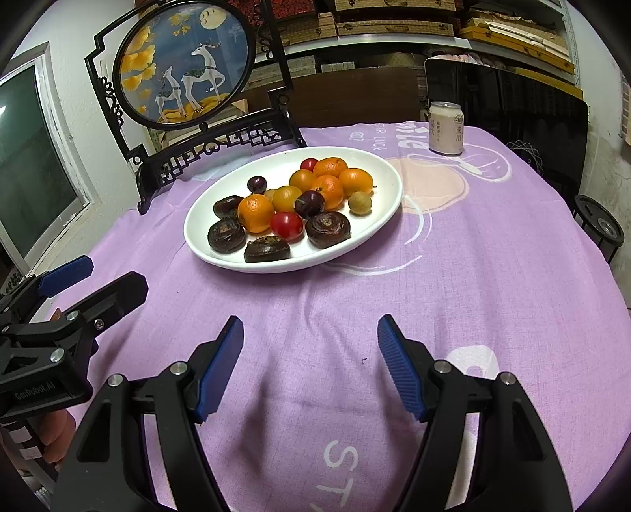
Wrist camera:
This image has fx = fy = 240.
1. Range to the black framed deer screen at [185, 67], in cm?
Roughly 31.8 centimetres.
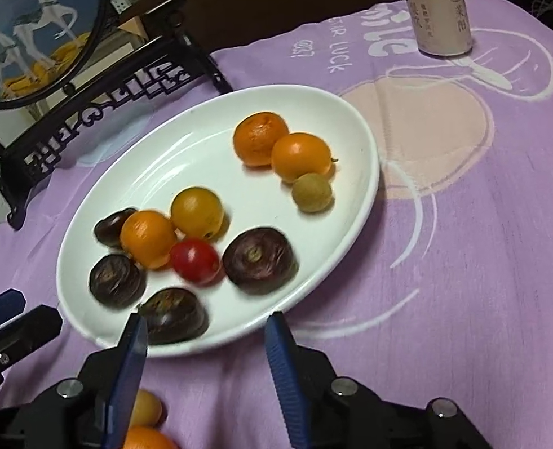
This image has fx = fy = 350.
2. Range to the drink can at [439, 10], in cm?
Roughly 26.1 centimetres.
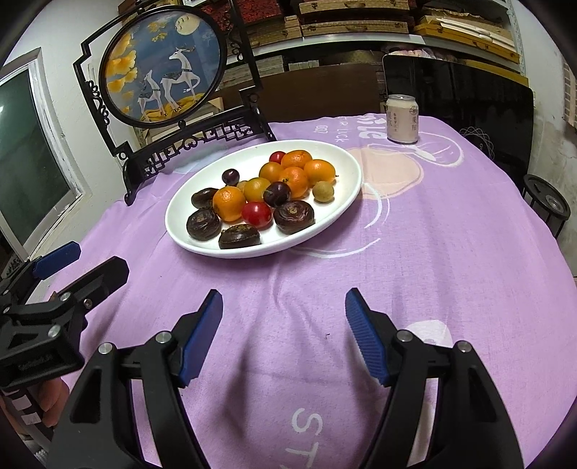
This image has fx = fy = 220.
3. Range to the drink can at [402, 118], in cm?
Roughly 31.7 centimetres.
